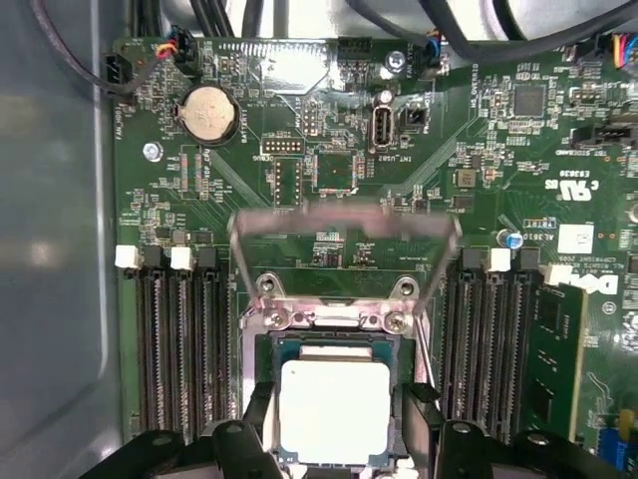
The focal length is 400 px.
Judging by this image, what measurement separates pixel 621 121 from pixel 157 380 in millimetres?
215

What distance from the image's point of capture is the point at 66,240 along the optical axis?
0.136 meters

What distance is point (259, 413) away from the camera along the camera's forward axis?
0.124 metres

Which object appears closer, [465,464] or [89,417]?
[465,464]

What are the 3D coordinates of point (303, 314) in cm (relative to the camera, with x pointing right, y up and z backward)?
(-0.6, -2.8, -15.9)

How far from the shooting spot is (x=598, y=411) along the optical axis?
0.165m

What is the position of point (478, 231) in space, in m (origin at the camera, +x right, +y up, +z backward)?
(0.065, 0.006, -0.159)

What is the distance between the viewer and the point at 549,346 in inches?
5.66

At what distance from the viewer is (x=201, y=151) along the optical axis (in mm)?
159

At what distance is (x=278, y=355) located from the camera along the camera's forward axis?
16.1 cm

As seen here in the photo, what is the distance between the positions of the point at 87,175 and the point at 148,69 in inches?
1.79

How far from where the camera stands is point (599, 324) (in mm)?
161

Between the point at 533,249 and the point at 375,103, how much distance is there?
3.11 inches

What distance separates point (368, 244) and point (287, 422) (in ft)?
0.258

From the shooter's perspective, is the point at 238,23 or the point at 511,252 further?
the point at 238,23

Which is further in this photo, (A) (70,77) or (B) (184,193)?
(B) (184,193)

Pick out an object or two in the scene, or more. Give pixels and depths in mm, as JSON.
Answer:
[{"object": "square socket", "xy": [329, 317], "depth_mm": 158}, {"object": "cpu", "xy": [334, 409], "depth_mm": 156}, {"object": "green motherboard", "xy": [478, 140], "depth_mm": 156}]

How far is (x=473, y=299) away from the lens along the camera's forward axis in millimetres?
159
